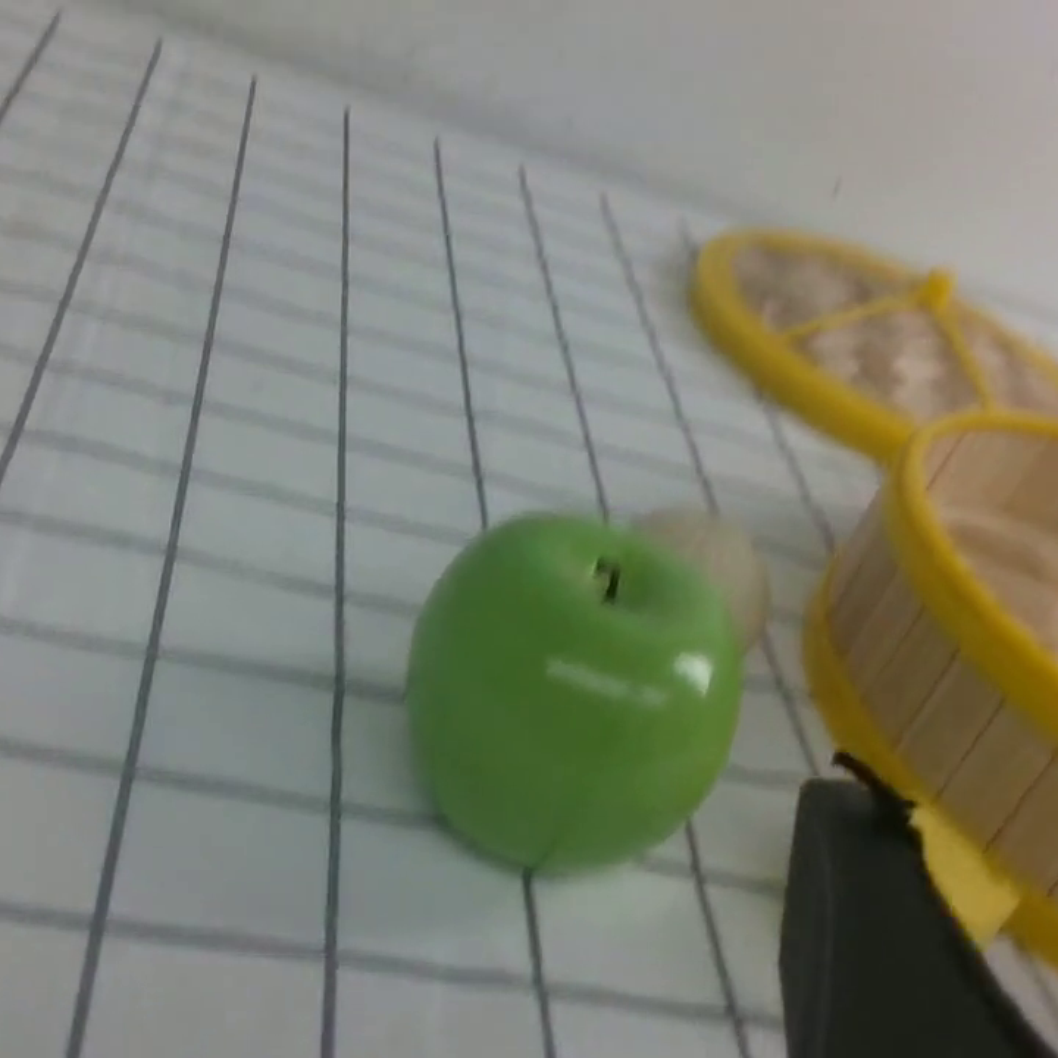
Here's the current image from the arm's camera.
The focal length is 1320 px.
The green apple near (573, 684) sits 11.1 inches from the camera.
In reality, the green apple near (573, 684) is 3.0 inches wide.
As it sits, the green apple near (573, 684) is 2.8 inches tall.
